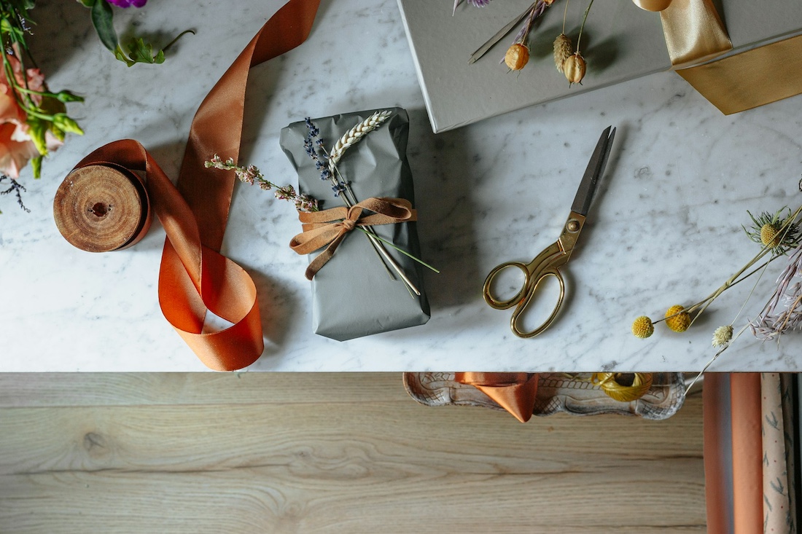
| the grey gift box at (355, 260) grip opening | 0.096m |
| the dried lavender sprig at (349, 202)–the grey gift box at (355, 260) distance | 0.051m |
| the dried lavender sprig at (349, 202) length | 0.183m |
| the grey gift box at (355, 260) long side | 0.194m |
| true length of the gold scissors | 0.202m |
| measured depth of the dried lavender sprig at (349, 202) | 0.759m |
